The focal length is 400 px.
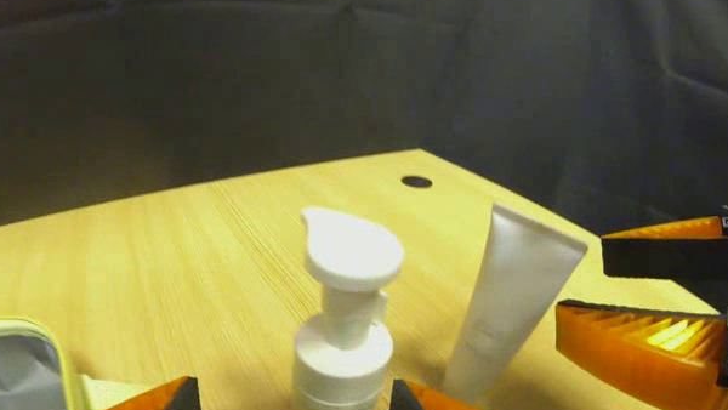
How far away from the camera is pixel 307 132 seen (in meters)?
0.649

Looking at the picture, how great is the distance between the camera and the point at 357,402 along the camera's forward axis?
0.143 meters

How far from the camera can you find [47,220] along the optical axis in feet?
1.461

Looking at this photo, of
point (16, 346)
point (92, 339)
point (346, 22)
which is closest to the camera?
point (16, 346)

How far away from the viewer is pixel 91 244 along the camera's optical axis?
398 millimetres

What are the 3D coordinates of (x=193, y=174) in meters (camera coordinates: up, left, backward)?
(0.058, 0.264, -0.563)

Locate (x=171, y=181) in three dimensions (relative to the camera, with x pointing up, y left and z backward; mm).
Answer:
(46, 296, -548)

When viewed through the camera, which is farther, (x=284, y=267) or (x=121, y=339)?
(x=284, y=267)

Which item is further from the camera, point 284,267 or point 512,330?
point 284,267

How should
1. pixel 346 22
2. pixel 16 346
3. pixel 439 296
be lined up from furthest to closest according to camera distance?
pixel 346 22
pixel 439 296
pixel 16 346

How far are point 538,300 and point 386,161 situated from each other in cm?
58.2

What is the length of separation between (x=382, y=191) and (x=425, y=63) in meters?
0.321

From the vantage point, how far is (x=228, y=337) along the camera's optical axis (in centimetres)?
29.4

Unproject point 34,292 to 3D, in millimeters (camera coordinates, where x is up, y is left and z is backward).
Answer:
(-106, 358, -302)

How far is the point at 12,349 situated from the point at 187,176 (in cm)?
41.7

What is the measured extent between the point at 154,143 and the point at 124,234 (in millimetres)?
163

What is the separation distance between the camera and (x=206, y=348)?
0.913 feet

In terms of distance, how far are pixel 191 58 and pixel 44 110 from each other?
22.4 centimetres

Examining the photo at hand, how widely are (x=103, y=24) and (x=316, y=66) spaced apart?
0.331m

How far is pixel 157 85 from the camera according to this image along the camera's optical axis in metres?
0.451

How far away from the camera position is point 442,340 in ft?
1.070

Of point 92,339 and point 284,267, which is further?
point 284,267

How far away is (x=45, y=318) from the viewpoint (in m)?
0.272
